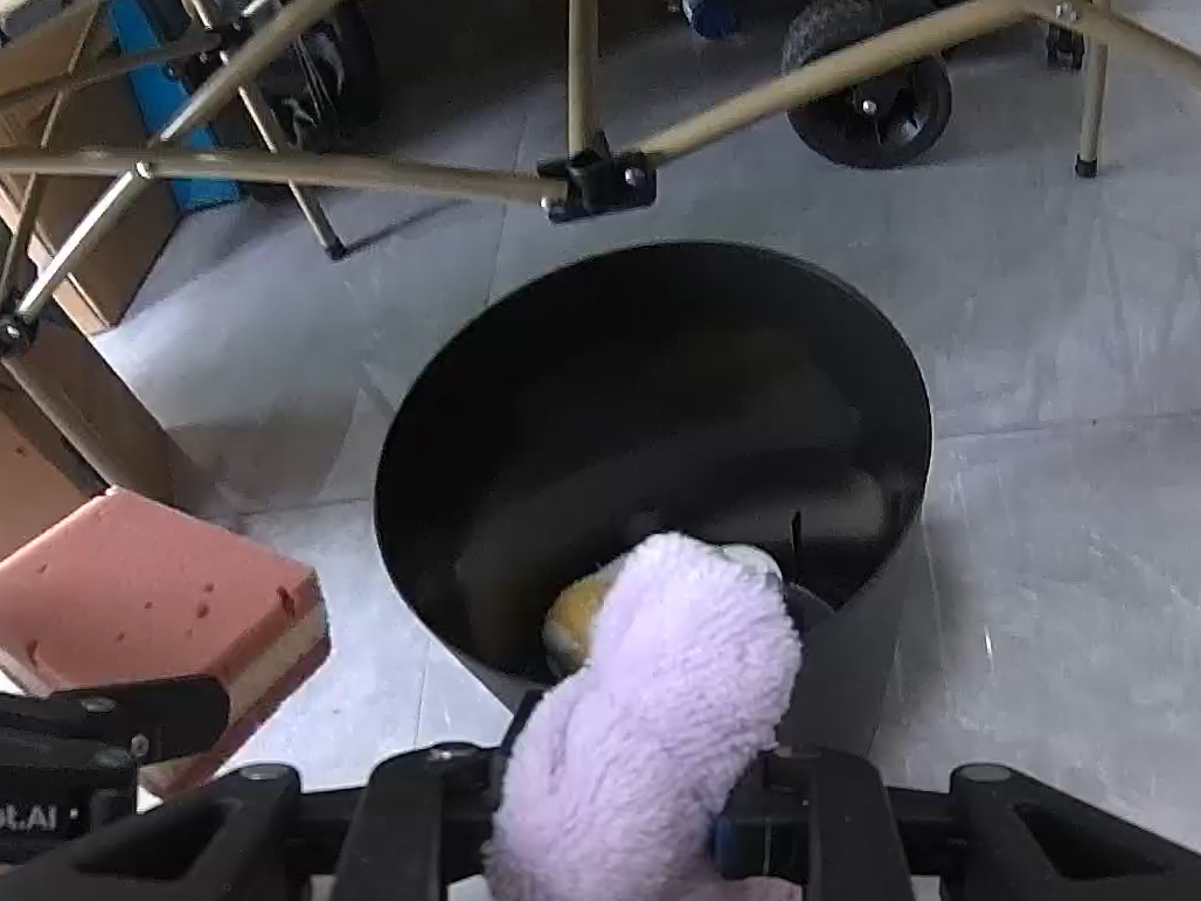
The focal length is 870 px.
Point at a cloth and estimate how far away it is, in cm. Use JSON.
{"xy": [631, 754], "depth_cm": 10.1}
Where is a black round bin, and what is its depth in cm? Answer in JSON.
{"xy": [722, 395], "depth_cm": 46.5}
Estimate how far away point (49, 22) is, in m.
0.21
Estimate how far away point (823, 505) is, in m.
0.50
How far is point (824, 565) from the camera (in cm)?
54.1
